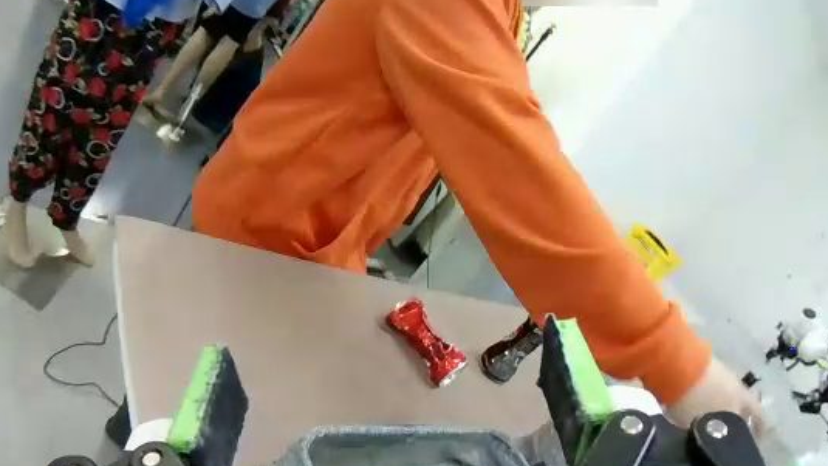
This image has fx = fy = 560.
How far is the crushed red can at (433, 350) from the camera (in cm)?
73.0
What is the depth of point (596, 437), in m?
0.101
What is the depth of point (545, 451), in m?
0.576
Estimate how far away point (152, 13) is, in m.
1.122
